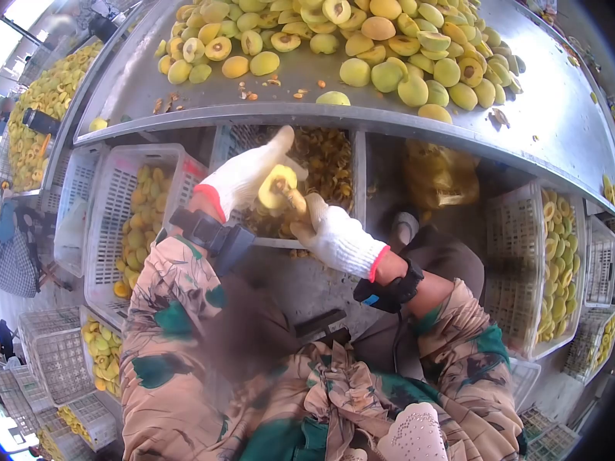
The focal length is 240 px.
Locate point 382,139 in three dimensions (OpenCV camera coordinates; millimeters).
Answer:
(247, -294, 699)

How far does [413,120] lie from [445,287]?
231 mm

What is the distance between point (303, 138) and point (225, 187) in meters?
0.541

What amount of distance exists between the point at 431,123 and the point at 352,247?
0.222 m

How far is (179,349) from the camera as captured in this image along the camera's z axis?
20.0 cm

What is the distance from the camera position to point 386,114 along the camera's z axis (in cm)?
29.4

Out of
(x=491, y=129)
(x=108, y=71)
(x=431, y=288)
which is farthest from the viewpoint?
(x=108, y=71)

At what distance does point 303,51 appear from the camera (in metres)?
0.382

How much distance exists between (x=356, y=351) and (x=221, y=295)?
11.03 inches

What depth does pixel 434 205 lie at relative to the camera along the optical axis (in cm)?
61.8

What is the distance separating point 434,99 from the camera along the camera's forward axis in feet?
1.068

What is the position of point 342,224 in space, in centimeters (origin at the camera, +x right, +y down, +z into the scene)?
(4.3, -0.7, 28.3)

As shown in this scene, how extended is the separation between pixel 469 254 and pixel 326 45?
45.3 cm

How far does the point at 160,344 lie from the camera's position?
0.594 feet

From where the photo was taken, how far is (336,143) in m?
0.701

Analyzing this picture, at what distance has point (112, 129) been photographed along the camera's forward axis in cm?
33.9

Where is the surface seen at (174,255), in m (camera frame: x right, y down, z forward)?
(-0.141, 0.027, 0.223)

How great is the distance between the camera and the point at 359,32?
0.326 m

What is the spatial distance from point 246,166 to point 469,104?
1.393 ft

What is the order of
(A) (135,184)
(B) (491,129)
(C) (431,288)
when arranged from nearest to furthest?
(C) (431,288) → (B) (491,129) → (A) (135,184)

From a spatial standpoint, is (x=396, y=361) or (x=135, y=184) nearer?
(x=396, y=361)
